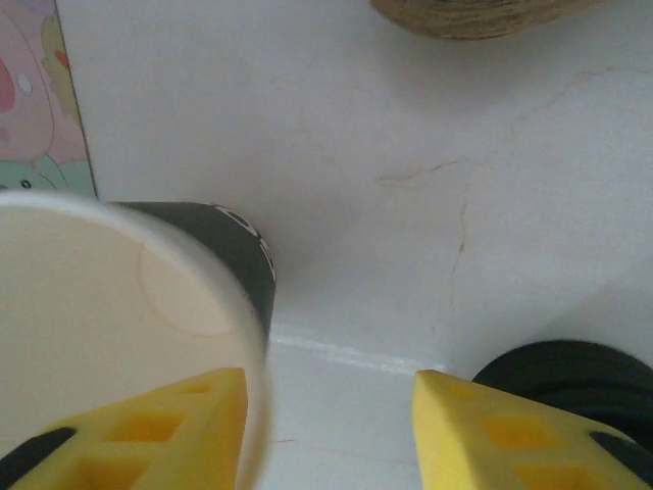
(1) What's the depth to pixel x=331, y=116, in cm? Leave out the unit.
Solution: 17.0
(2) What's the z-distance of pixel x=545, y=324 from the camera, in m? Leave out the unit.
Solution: 0.162
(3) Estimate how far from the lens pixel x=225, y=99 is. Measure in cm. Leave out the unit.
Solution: 17.9
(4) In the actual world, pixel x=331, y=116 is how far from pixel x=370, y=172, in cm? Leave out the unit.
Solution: 2.9
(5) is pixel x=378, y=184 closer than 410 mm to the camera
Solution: yes
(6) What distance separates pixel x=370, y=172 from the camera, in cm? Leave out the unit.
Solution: 16.9
